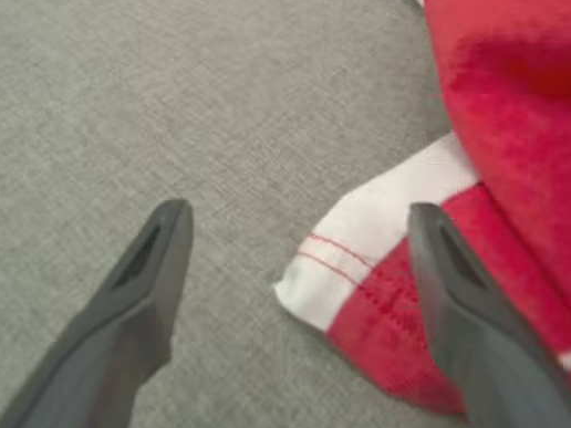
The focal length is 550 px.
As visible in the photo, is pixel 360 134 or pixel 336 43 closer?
pixel 360 134

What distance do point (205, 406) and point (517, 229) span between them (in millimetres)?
76

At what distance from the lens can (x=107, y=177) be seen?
6.32 inches

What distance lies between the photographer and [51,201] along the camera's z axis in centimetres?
15.7

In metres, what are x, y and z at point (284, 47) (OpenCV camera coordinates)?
(0.000, -0.060, 0.192)

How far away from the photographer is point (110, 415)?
7.2 cm

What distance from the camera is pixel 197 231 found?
0.480 feet

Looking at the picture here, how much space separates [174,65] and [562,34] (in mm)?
127

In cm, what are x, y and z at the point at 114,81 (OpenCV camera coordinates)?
(-6.0, -4.6, 18.6)

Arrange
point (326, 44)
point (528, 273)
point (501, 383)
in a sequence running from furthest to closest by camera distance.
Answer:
point (326, 44) → point (528, 273) → point (501, 383)

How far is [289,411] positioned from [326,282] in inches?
1.12

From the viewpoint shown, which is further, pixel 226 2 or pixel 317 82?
pixel 226 2

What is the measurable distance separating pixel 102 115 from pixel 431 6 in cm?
10.8

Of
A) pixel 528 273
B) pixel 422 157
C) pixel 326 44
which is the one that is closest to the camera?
pixel 528 273

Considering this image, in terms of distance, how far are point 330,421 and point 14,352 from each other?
0.250ft

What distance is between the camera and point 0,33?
0.210 m

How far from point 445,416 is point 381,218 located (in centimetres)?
4.2

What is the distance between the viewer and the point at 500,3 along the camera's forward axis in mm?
117

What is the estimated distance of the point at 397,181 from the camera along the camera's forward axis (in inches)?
4.94

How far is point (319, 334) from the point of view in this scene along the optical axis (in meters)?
0.127

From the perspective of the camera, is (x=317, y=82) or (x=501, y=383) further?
(x=317, y=82)

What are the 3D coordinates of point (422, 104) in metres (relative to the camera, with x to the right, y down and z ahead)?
(0.043, -0.035, 0.170)

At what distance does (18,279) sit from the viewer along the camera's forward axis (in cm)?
14.3
